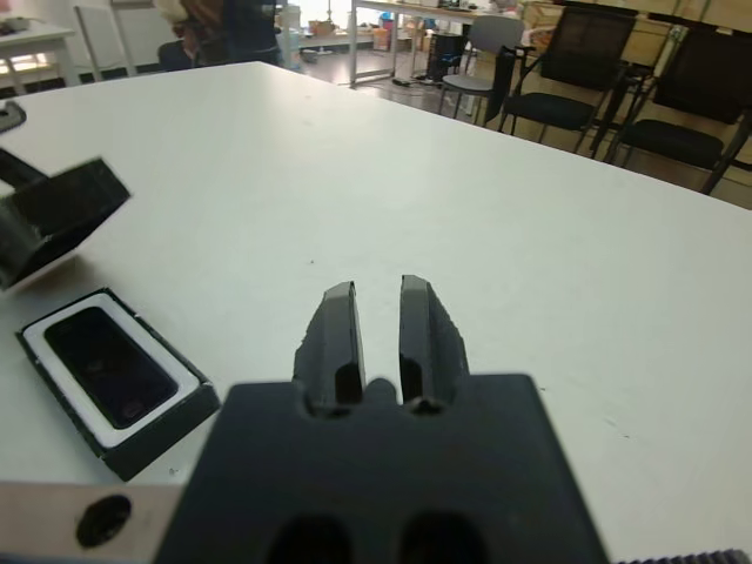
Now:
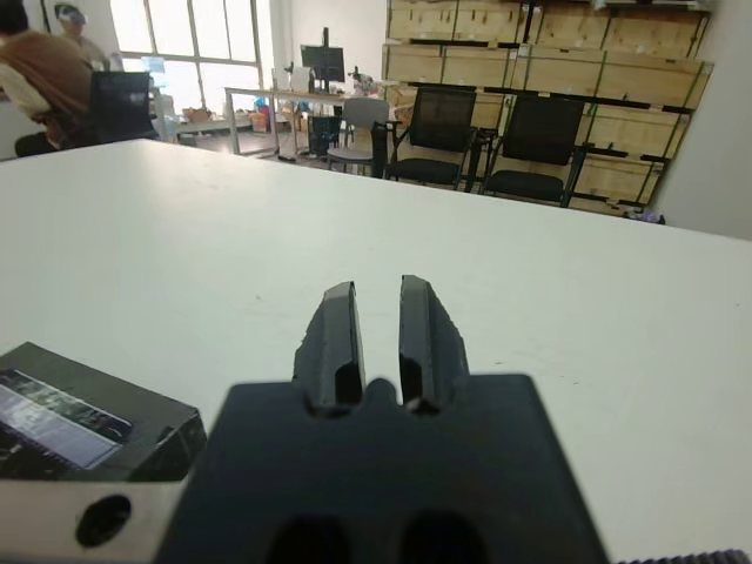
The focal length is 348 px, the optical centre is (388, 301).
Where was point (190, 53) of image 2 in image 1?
out of view
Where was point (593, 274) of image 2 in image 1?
[706, 291]
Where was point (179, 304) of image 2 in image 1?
[250, 253]
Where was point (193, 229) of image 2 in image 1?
[281, 171]
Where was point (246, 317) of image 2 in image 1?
[303, 277]
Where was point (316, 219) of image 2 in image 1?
[400, 172]
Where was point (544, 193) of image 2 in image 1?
[695, 156]
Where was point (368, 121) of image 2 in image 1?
[495, 45]
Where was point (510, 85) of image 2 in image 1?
[683, 13]
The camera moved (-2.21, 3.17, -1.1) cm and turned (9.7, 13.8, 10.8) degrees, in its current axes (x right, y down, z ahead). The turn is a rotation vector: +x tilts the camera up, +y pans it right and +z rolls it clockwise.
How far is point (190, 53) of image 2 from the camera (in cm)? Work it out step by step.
Match in image 1: out of view, so can't triangulate
Depth ≈ 400.8 cm
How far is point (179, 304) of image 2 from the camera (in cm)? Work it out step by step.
Match in image 1: (250, 253)
Lens distortion: small
Corrected for the turn = (250, 253) rotated by (-9.7, -13.8, -10.8) degrees = (139, 349)
Shift in y = 349 − 304 = 45 px
Pixels from centre = 349 − 301 = 48 px
Depth = (focal length × move down − pixels from centre × move ahead) ÷ shift = (348 × 3.17 − 48 × (-1.1)) ÷ 45 = (1103.16 − (-52.8)) ÷ 45 = 1155.96 ÷ 45 = 25.7 cm
